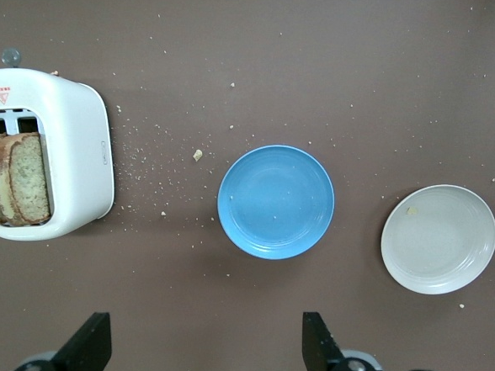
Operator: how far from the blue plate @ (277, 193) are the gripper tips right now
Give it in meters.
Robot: 0.420 meters.
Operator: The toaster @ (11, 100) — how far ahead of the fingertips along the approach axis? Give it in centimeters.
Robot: 25.0 centimeters.
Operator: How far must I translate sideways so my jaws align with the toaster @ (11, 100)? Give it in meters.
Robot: 0.259 meters to the left.
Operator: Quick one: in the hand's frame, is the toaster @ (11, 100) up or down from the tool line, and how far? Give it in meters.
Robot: 0.160 meters up.
